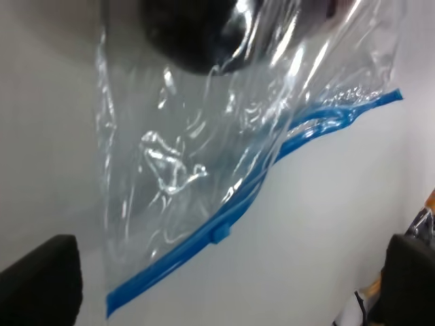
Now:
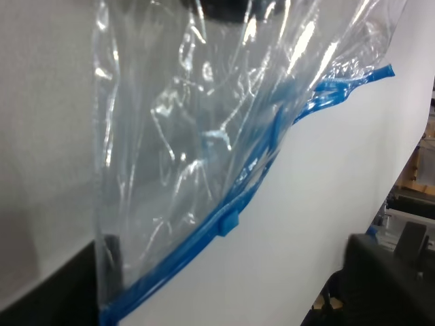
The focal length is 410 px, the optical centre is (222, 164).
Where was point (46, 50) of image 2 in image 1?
[73, 103]
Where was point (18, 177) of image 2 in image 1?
[53, 198]
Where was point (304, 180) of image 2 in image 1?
[315, 201]
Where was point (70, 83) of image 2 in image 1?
[91, 126]
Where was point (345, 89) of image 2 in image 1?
[350, 115]
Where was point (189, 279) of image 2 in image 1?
[201, 287]
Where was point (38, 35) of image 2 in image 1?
[66, 92]
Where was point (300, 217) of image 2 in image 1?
[313, 235]
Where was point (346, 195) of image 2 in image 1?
[365, 215]
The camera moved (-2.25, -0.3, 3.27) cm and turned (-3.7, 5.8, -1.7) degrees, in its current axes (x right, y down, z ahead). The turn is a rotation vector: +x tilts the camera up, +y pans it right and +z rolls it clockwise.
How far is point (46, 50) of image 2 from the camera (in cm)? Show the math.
Match in image 1: (73, 103)
Lens distortion: small
With the camera's turn undone = (73, 103) rotated by (3.7, -5.8, 1.7) degrees = (24, 67)
Disparity in x = 24 - 46 = -22 px
Pixels from centre = 24 - 222 = -198 px
Depth = (focal length * move right - pixels from centre * move ahead) / disparity = (410 * (-2.25) - (-198) * 3.27) / (-22) = (-922.5 - (-647.46)) / (-22) = -275.04 / (-22) = 12.5 cm
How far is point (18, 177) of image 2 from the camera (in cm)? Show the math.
Match in image 1: (53, 198)
Lens distortion: small
With the camera's turn undone = (53, 198) rotated by (3.7, -5.8, 1.7) degrees = (2, 167)
Disparity in x = 2 - 18 = -16 px
Pixels from centre = 2 - 222 = -220 px
Depth = (focal length * move right - pixels from centre * move ahead) / disparity = (410 * (-2.25) - (-220) * 3.27) / (-16) = (-922.5 - (-719.4)) / (-16) = -203.1 / (-16) = 12.7 cm
